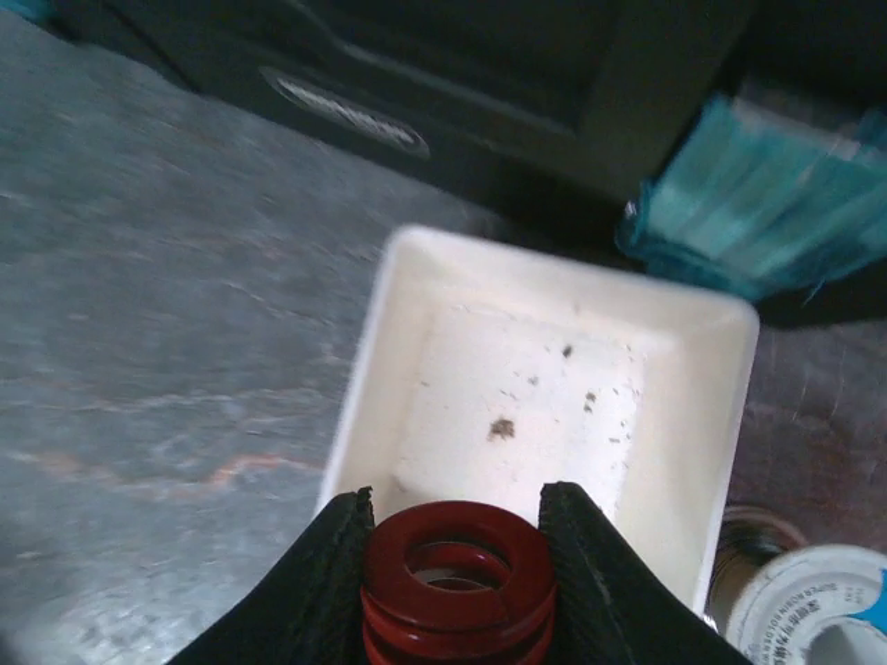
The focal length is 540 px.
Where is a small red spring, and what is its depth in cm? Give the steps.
Pixel: (488, 603)
Edge pixels: (365, 583), (553, 583)
Size in the image = 553 - 365 = 188 px
Actual size ≈ 2.7 cm
Depth = focal length · actual size / size in the image = 540 · 2.7 / 188 = 7.8 cm
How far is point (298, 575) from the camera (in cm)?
6.3
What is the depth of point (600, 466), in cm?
21.4
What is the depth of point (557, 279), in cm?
16.4
